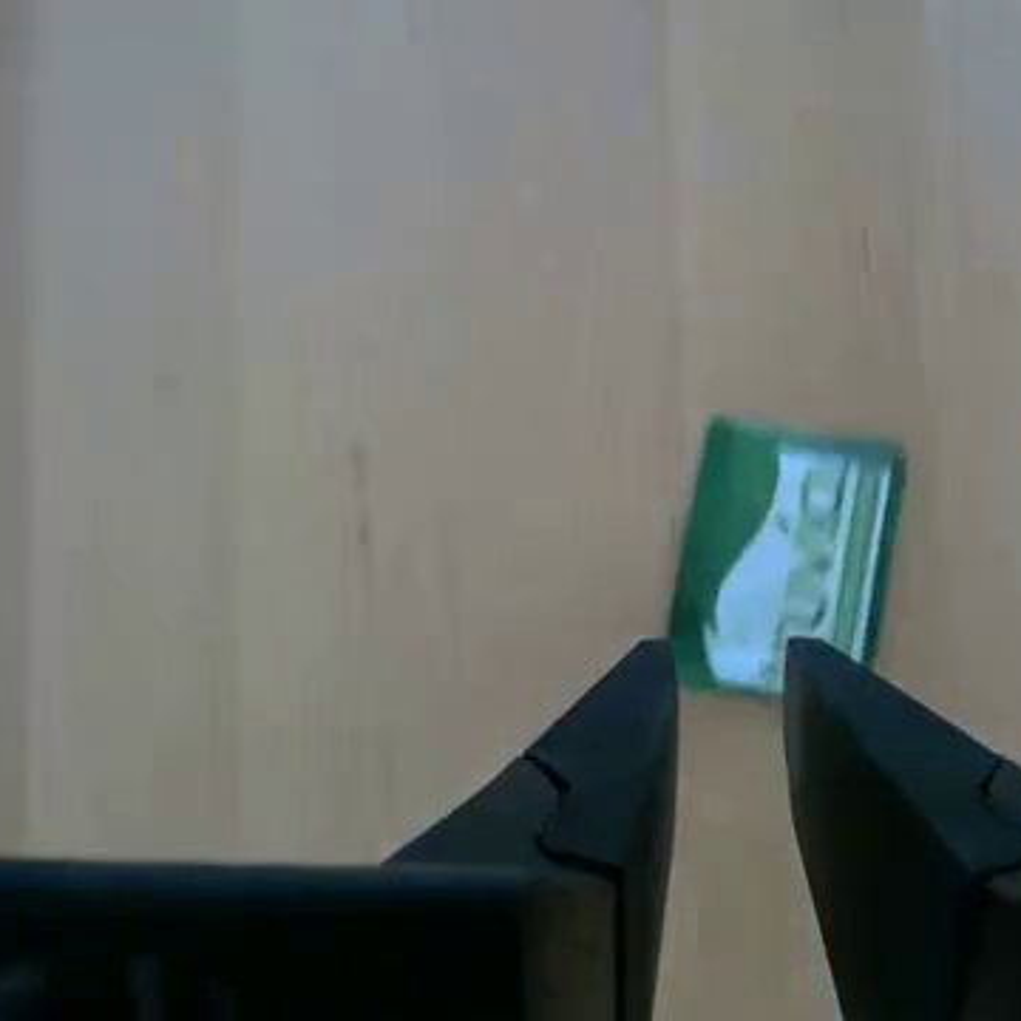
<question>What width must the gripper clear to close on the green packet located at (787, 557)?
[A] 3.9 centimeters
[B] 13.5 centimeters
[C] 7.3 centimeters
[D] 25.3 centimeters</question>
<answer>A</answer>
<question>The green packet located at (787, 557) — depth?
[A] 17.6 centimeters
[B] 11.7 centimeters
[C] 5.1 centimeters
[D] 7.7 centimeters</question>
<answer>A</answer>
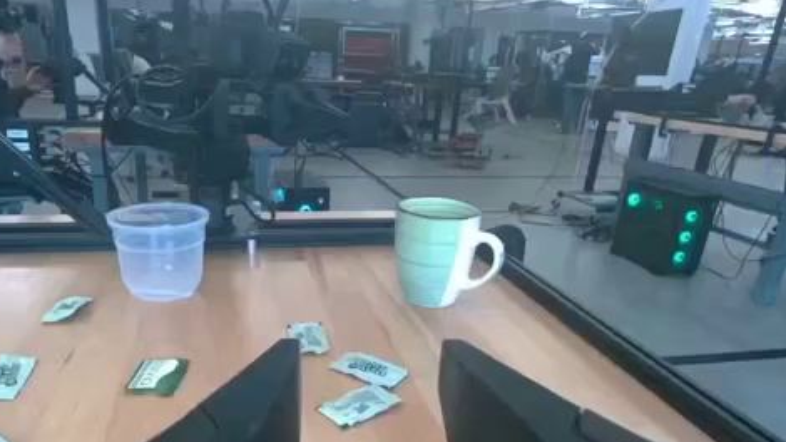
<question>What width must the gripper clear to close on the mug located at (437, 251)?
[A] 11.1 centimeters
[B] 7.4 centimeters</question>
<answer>A</answer>
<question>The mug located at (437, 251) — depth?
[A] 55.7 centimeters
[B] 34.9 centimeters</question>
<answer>A</answer>
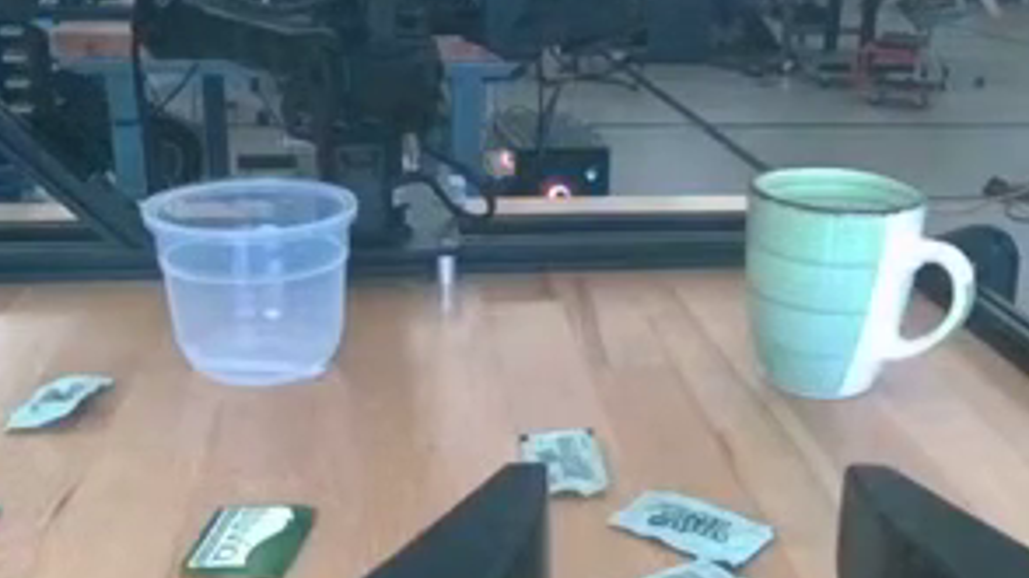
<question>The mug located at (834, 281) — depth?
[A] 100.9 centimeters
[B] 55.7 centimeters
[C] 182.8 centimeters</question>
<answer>B</answer>
